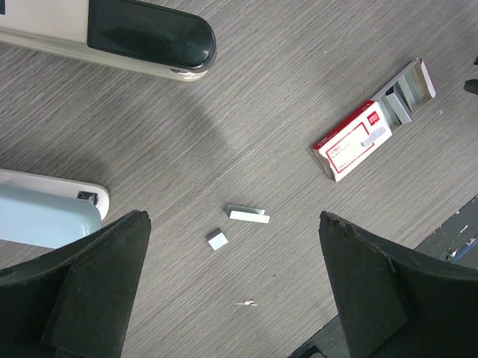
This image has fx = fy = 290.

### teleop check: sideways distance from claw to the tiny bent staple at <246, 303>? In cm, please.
1 centimeter right.

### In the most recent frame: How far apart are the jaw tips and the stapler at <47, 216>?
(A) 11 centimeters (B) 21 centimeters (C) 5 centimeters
A

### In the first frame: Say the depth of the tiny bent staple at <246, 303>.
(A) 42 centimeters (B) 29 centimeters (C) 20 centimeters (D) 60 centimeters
B

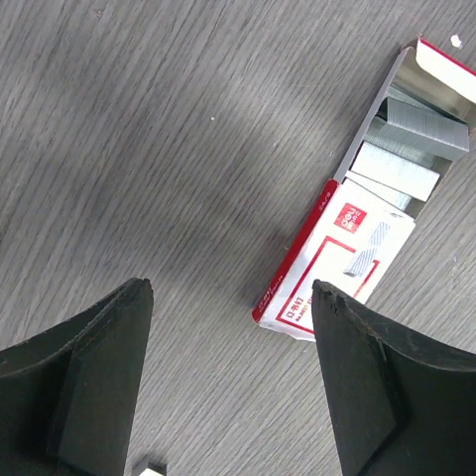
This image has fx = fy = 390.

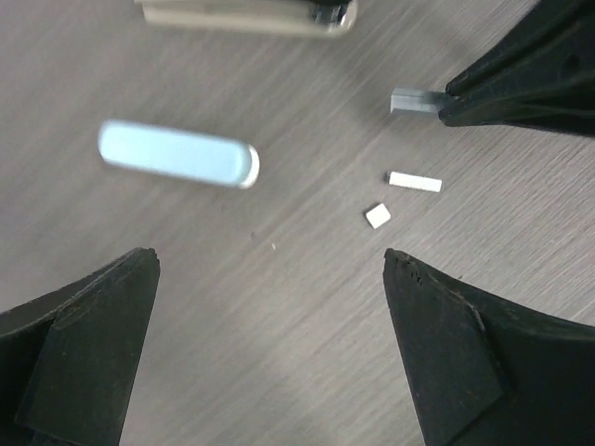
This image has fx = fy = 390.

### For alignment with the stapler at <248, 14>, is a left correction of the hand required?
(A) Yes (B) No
A

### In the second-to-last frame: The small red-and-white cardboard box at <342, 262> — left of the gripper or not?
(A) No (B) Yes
A

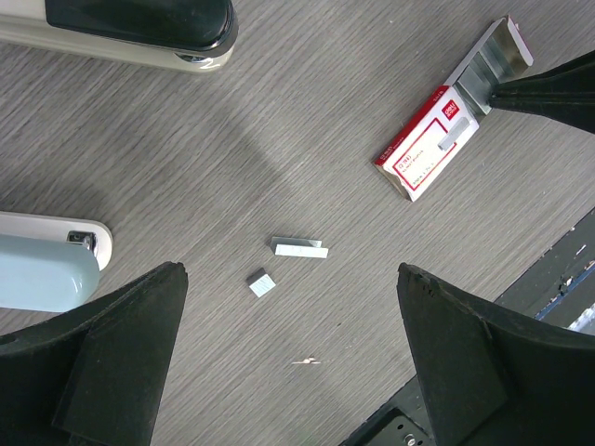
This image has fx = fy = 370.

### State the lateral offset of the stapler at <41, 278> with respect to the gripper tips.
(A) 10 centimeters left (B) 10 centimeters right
A

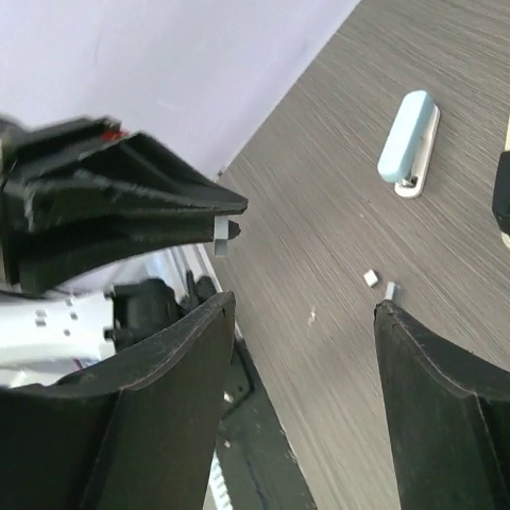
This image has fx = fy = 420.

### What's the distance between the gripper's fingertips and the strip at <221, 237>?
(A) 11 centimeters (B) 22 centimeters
A

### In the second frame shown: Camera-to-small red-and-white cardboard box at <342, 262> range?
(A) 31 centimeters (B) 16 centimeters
B

